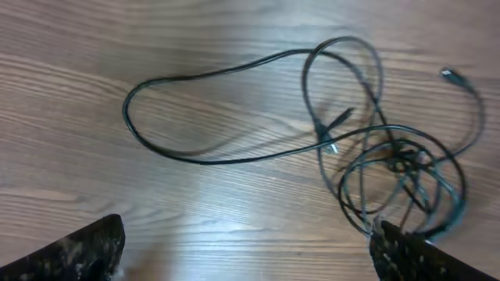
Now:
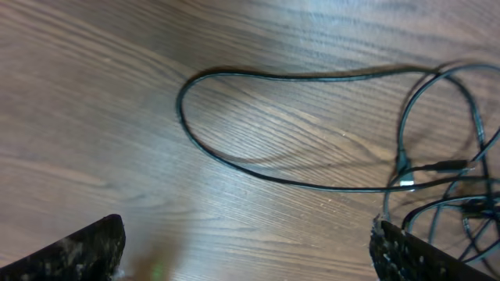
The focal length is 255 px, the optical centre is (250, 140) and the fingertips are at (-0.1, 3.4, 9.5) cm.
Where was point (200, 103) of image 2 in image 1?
[142, 110]
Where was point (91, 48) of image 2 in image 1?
[51, 81]
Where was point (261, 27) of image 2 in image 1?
[173, 43]
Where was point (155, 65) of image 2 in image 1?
[102, 86]
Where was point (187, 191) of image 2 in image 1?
[148, 192]
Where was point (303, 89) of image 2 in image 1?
[218, 83]
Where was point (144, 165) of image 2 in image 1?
[107, 174]
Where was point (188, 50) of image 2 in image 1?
[125, 70]
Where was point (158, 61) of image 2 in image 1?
[104, 82]
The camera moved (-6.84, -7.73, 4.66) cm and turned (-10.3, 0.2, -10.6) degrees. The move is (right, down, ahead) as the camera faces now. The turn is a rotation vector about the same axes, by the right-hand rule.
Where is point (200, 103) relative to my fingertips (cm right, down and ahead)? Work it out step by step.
In image 1: (142, 110)
Lens distortion: small
Without the rotation = (142, 110) rotated by (10.3, -0.2, 10.6) degrees = (148, 41)
Parallax in y = 41 - 103 = -62 px
Pixels from centre = 41 - 140 = -99 px
Depth = (focal length * move down - pixels from centre * move ahead) / parallax = (255 * (-7.73) - (-99) * 4.66) / (-62) = (-1971.15 - (-461.34)) / (-62) = -1509.81 / (-62) = 24.4 cm
Right of the camera = (x - centre x) * depth / focal length = (200 - 250) * 24.4 / 255 = -4.8 cm
Down from the camera = (y - centre y) * depth / focal length = (103 - 140) * 24.4 / 255 = -3.5 cm
From the fingertips = (right, down, depth) - fingertips = (-4.8, -3.5, 24.4) - (-0.1, 3.4, 9.5) = (-4.7, -6.9, 14.9) cm
Between the fingers? no
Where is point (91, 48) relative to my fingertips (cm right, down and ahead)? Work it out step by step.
In image 1: (51, 81)
Lens distortion: small
Without the rotation = (51, 81) rotated by (10.3, -0.2, 10.6) degrees = (54, -10)
Parallax in y = -10 - 48 = -58 px
Pixels from centre = -10 - 140 = -150 px
Depth = (focal length * move down - pixels from centre * move ahead) / parallax = (255 * (-7.73) - (-150) * 4.66) / (-58) = (-1971.15 - (-699)) / (-58) = -1272.15 / (-58) = 21.9 cm
Right of the camera: about -13.9 cm
Down from the camera: about -8.1 cm
From the fingertips = (right, down, depth) - fingertips = (-13.9, -8.1, 21.9) - (-0.1, 3.4, 9.5) = (-13.8, -11.5, 12.4) cm
Between the fingers? no
